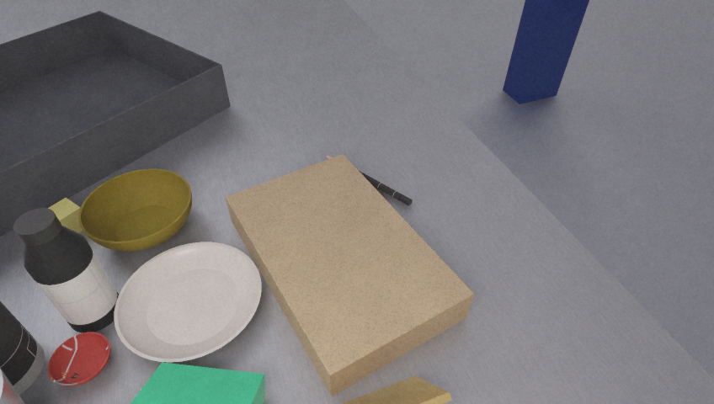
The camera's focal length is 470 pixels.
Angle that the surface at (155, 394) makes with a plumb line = 65 degrees
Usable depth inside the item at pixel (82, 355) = 1.1 centimeters
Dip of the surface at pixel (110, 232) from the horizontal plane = 40 degrees
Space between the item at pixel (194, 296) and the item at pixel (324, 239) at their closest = 0.4 centimeters
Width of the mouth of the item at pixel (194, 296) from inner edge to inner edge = 13.3 centimeters
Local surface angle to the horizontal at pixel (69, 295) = 90 degrees
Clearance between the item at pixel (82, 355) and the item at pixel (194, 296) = 1.0 centimeters
